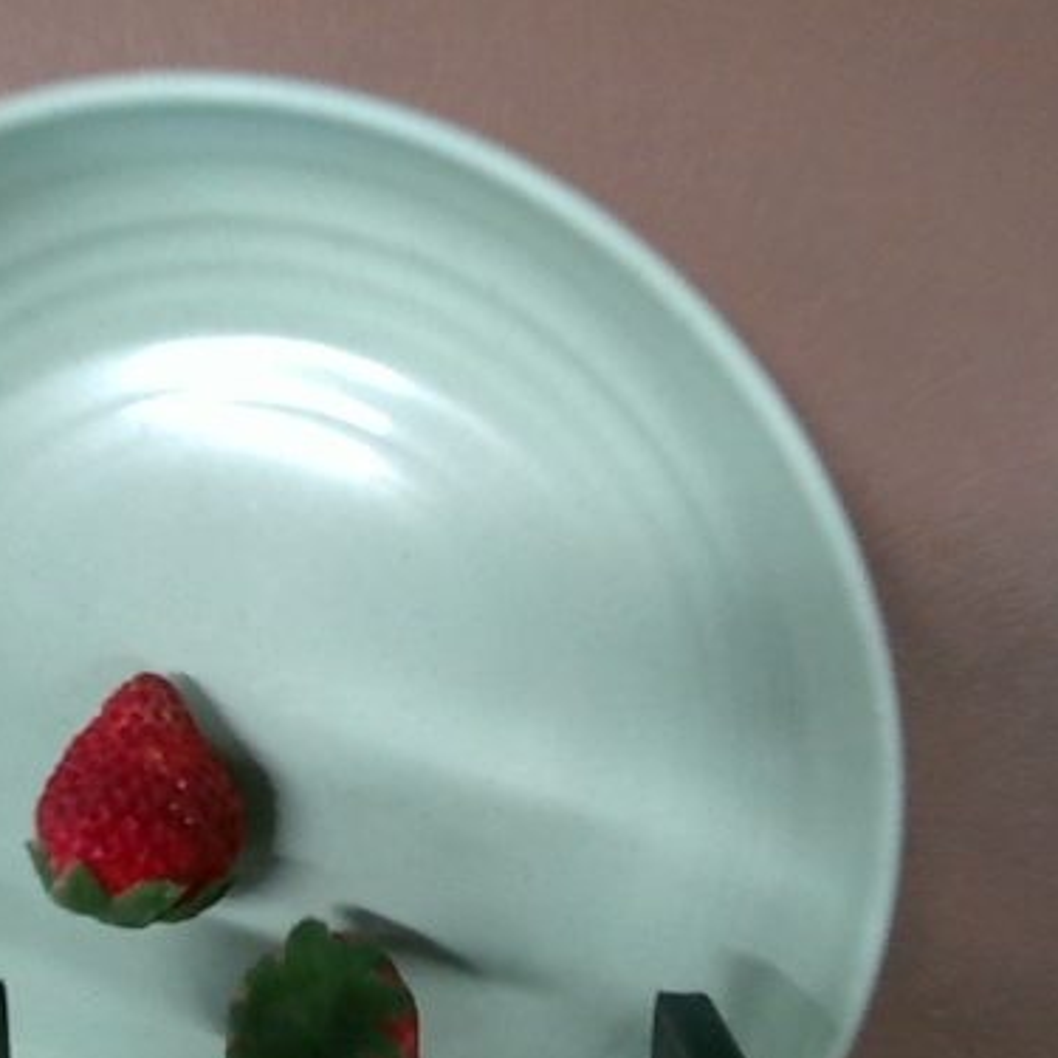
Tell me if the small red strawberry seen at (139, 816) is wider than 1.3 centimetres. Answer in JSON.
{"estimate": true}

